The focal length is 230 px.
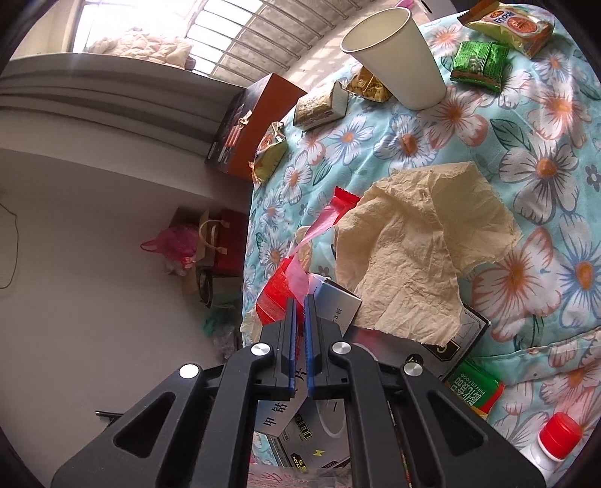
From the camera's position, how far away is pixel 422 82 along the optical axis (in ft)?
0.44

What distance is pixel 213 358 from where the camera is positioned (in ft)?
4.71

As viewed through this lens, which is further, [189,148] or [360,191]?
[189,148]

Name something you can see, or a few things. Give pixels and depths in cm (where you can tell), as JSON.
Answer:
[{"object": "crumpled beige tissue", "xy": [413, 255], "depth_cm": 12.8}, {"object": "green packet", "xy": [480, 63]}, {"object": "white paper cup", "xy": [397, 52]}, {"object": "red wrapper", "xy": [276, 296]}]

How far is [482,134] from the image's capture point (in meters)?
0.12

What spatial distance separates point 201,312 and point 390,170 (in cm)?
159.8

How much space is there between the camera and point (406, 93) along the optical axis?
154 millimetres

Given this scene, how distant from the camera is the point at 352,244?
0.567 ft

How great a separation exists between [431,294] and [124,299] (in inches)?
62.85

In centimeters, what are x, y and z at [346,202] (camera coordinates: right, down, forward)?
(4.1, -4.0, 19.4)

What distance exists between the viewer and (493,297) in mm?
107

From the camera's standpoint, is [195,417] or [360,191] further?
[360,191]

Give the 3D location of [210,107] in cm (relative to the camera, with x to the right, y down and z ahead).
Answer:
(-49.6, -79.4, 106.4)

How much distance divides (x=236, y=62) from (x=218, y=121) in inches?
43.78

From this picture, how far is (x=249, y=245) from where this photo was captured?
0.36 m

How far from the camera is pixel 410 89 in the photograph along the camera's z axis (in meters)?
0.15

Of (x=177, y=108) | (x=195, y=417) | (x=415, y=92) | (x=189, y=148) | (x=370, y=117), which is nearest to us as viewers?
(x=195, y=417)

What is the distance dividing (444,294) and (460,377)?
66mm
